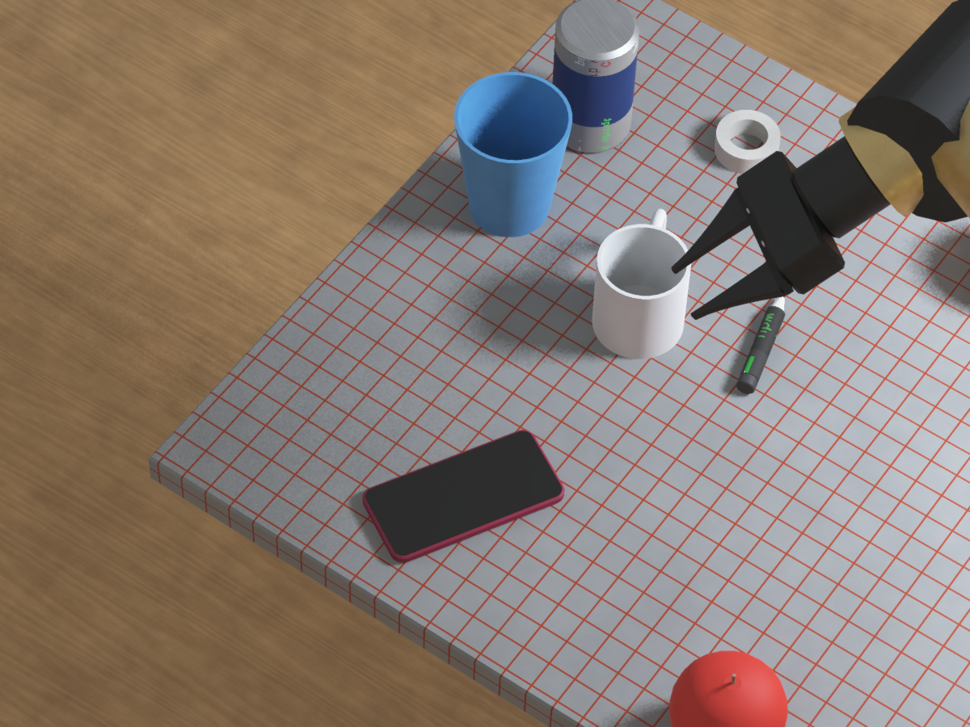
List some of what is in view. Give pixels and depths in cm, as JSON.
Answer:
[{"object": "cup", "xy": [512, 149], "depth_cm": 252.2}, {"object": "mug", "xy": [640, 290], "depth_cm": 247.7}]

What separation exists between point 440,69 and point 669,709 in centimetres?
149.2

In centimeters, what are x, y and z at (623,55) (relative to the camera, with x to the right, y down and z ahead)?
(10.8, -24.1, 246.9)

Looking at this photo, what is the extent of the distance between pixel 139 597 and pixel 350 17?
802 millimetres

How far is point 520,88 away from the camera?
2.473m

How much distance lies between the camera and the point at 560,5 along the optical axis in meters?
3.649

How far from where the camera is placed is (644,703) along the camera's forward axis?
226.8cm

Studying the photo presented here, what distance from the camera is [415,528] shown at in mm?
2341

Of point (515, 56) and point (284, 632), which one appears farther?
point (515, 56)

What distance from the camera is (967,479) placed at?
238.6 cm

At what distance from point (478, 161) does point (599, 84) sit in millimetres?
130

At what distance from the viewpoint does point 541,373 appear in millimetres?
2434

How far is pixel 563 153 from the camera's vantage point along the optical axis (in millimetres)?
2450

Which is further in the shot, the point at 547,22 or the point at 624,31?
the point at 547,22

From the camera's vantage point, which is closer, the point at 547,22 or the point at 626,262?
the point at 626,262

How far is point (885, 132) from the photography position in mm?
2074

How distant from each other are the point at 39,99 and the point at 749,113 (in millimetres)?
1223

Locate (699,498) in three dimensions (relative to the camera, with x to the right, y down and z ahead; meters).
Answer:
(0.161, 0.102, 2.371)
